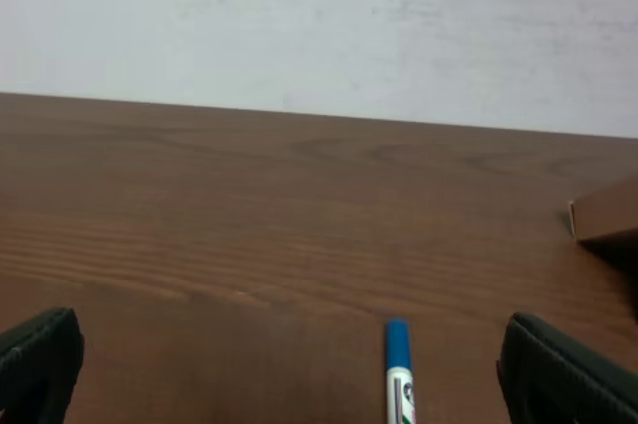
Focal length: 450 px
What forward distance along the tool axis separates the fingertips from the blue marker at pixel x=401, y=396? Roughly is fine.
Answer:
10 centimetres
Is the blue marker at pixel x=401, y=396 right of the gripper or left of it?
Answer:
right
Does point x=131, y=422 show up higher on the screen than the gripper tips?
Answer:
no
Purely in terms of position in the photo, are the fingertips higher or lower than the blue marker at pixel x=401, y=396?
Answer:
higher
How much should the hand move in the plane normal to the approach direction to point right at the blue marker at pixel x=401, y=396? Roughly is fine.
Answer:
7 centimetres right, 15 centimetres down
